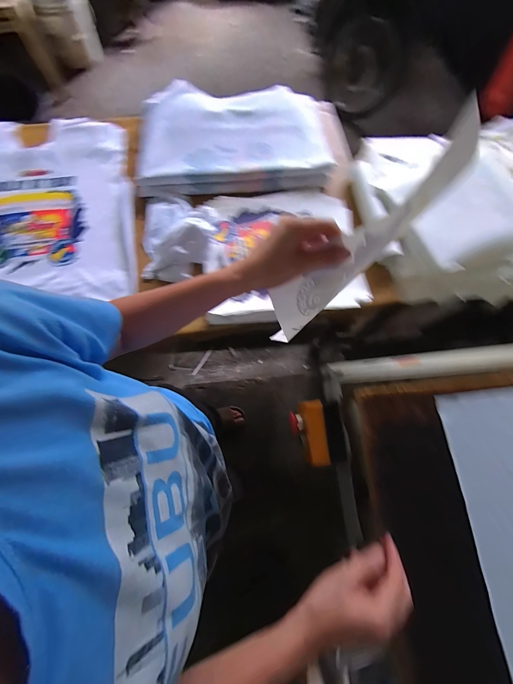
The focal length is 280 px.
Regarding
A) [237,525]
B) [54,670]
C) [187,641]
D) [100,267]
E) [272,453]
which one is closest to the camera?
[54,670]

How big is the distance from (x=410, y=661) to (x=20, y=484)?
2.897 ft

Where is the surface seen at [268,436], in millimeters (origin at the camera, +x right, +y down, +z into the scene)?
(52, 416, 1213)

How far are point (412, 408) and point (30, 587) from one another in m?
0.53

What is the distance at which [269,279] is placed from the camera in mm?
315

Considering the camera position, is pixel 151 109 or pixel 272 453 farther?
pixel 272 453

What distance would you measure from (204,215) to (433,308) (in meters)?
1.12

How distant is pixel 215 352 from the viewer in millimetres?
1455

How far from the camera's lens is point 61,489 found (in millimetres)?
172

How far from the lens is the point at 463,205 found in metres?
0.92

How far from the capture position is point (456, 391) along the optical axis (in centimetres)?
49.1

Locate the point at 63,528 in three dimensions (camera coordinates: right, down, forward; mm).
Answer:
(-114, 110, 164)

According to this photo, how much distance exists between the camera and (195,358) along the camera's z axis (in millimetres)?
1427

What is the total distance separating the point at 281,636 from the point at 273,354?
1.16m

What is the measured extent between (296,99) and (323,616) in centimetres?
117.3

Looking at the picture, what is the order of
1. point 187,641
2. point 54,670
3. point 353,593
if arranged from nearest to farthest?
point 54,670, point 187,641, point 353,593

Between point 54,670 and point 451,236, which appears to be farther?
point 451,236

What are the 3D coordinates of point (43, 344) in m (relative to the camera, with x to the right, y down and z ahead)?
(-0.147, 0.002, 0.191)

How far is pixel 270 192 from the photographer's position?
0.79 metres

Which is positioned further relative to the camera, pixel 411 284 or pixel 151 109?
pixel 151 109

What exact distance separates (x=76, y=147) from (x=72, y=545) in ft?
3.44

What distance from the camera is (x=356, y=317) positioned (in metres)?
1.20

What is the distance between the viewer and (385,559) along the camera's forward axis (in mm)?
325
